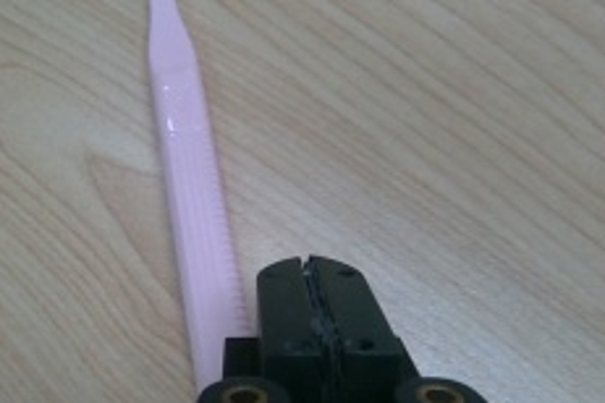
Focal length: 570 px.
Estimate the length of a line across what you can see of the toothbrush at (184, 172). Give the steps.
Physical span ≈ 1.2 cm
Endpoints: (166, 176), (215, 168)
Span in the image = sqrt((215 - 166)^2 + (176 - 168)^2) = 50 px
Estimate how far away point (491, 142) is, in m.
0.134
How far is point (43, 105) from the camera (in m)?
0.145
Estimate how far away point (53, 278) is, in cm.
12.8
